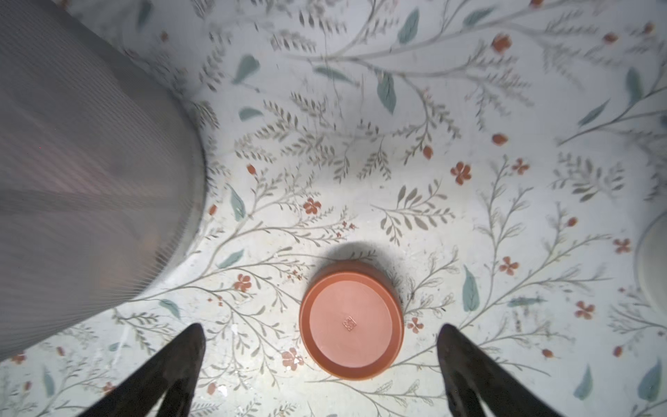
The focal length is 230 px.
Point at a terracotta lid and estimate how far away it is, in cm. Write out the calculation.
Pixel: (350, 317)
Endpoints: (299, 320), (402, 320)
Size in pixels = 402 - 299 = 103 px
Actual size ≈ 8.0 cm
Distance from the camera = focal length · actual size / size in pixels = 230 · 8.0 / 103 = 17.9 cm
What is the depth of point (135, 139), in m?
0.15
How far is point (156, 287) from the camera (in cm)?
22.0
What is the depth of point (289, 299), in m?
0.21
